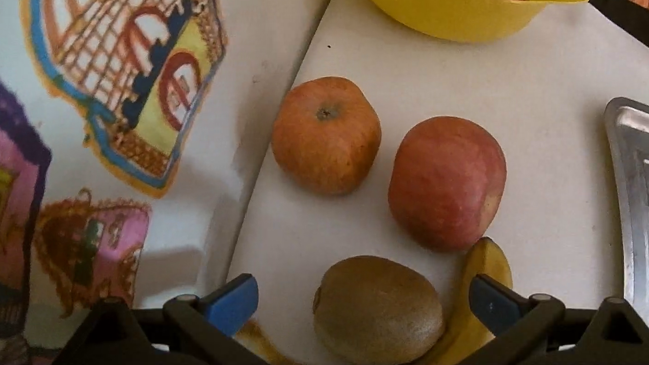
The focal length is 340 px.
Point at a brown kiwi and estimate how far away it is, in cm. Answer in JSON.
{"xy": [378, 313], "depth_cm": 14.9}
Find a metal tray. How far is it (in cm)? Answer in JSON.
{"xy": [646, 173], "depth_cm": 23.1}
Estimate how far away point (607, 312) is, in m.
0.075
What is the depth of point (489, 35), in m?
0.239
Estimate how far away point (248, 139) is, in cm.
19.1
